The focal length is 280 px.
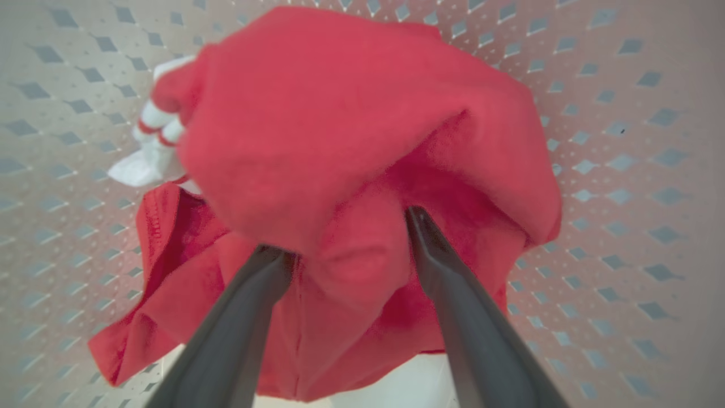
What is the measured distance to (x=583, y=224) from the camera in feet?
0.34

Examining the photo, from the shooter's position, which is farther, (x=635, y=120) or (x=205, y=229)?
(x=205, y=229)

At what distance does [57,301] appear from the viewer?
0.11 m

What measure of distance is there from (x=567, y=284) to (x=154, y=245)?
204mm

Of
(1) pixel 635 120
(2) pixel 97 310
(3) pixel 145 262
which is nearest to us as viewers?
(1) pixel 635 120

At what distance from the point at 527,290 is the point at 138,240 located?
0.21m

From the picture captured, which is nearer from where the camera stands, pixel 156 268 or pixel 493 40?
pixel 493 40

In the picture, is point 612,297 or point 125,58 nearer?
point 612,297

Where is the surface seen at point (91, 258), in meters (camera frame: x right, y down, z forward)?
(-0.131, 0.031, 0.128)

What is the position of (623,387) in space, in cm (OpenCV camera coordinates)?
(8.2, 6.0, 8.0)

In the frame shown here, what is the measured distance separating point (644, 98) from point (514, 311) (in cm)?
10.3

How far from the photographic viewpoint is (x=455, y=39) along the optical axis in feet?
0.38

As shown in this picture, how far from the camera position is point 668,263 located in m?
0.07

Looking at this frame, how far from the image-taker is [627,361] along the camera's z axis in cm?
8.1

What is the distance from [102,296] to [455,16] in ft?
0.70

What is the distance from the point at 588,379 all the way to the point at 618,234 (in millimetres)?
52

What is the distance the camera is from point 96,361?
5.24 inches

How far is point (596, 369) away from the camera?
0.297ft

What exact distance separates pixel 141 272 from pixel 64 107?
10.2cm

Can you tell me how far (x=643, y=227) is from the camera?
83mm

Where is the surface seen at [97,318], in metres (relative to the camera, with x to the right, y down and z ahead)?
(-0.137, 0.064, 0.136)

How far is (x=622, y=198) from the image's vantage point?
90 millimetres

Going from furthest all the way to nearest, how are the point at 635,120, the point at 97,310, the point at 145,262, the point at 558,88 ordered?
the point at 145,262
the point at 97,310
the point at 558,88
the point at 635,120
